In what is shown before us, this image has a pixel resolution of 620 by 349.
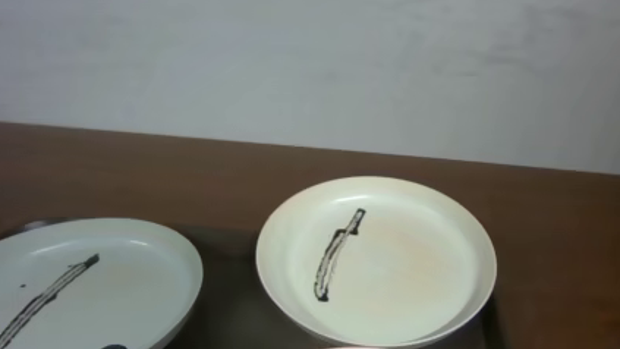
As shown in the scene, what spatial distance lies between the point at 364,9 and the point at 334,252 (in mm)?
297

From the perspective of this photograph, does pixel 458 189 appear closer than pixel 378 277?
No

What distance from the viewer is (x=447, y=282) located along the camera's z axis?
37.9 centimetres

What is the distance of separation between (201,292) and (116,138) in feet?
1.173

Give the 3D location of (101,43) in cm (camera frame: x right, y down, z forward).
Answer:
(-25.7, -16.3, 63.0)

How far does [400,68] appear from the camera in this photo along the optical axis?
57.4cm

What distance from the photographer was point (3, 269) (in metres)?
0.392

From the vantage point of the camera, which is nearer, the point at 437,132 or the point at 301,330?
the point at 301,330

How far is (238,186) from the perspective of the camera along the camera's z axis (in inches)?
21.33

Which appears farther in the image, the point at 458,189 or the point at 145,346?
the point at 458,189

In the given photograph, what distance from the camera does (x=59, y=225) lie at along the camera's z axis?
1.392 feet

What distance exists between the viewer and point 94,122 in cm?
68.2

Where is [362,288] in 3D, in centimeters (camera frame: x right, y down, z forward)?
(4.3, 9.2, 37.7)

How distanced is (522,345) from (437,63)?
0.352 metres

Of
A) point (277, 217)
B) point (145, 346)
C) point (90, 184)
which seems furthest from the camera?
point (90, 184)

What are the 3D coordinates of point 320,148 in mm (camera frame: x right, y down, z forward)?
(16, -33, 638)

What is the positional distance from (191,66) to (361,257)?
0.352m

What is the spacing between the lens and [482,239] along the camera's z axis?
397mm

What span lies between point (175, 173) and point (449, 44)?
0.353m

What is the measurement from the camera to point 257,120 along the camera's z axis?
0.638 meters

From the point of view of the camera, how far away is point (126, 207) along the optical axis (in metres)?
0.500

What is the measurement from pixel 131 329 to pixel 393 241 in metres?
0.223

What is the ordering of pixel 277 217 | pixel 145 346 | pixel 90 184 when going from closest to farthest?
pixel 145 346 → pixel 277 217 → pixel 90 184
